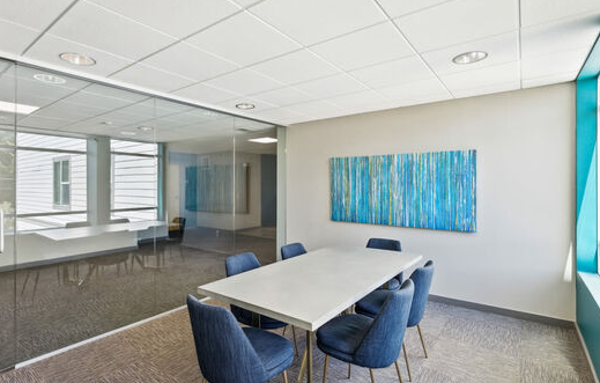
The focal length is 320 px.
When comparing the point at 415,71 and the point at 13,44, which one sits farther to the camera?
the point at 415,71

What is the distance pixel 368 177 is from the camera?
4767 millimetres

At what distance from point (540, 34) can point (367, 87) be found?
60.5 inches

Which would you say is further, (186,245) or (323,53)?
(186,245)

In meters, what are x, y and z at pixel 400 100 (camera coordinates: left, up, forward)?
(-1.26, 1.14, 4.07)

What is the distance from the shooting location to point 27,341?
273 centimetres

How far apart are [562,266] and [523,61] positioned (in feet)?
7.32

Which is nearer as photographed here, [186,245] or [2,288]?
[2,288]

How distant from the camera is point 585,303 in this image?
2.98 metres

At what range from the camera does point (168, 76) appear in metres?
3.13

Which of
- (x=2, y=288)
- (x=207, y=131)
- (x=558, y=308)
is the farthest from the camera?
(x=207, y=131)

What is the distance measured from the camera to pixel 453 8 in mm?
2034

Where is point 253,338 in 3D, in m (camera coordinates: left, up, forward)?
(0.32, -1.00, 2.12)

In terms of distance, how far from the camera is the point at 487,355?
9.66ft

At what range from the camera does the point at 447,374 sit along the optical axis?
104 inches

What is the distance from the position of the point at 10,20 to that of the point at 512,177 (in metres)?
4.80

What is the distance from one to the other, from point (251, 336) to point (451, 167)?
3244mm

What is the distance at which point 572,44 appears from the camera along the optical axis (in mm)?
2587

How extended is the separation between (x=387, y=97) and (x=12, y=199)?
3.98 metres

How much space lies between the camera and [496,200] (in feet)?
12.7

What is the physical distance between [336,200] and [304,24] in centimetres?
325

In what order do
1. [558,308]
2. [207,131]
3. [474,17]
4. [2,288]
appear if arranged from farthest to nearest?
[207,131] > [558,308] > [2,288] > [474,17]

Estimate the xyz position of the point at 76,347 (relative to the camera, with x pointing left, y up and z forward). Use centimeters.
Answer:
(215, -150, 293)
